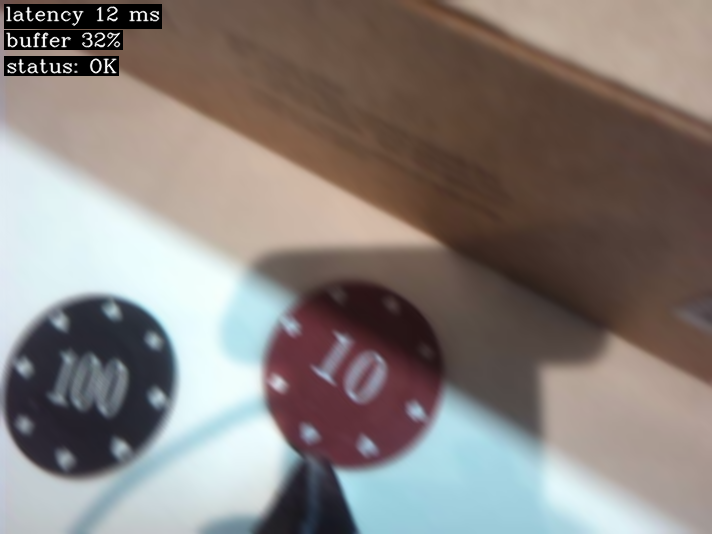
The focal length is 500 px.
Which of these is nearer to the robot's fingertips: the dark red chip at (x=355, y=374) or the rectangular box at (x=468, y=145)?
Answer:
The dark red chip
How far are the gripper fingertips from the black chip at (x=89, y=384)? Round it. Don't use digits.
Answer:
Five centimetres
